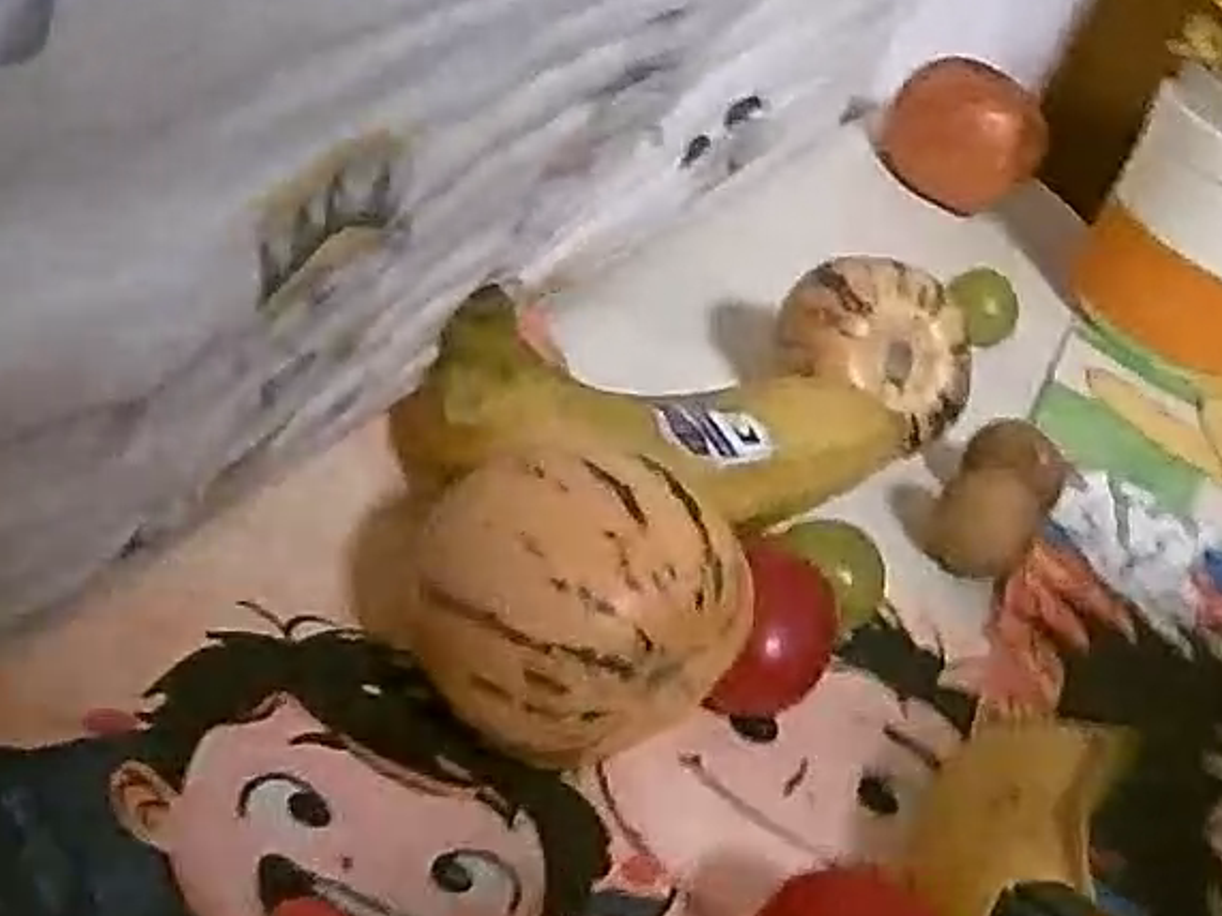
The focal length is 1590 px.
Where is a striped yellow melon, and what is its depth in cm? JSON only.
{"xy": [583, 596], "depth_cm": 23.6}
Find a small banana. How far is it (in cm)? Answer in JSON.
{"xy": [773, 450], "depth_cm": 32.5}
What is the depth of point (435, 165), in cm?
20.5
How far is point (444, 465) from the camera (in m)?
0.288
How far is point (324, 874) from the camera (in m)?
0.225
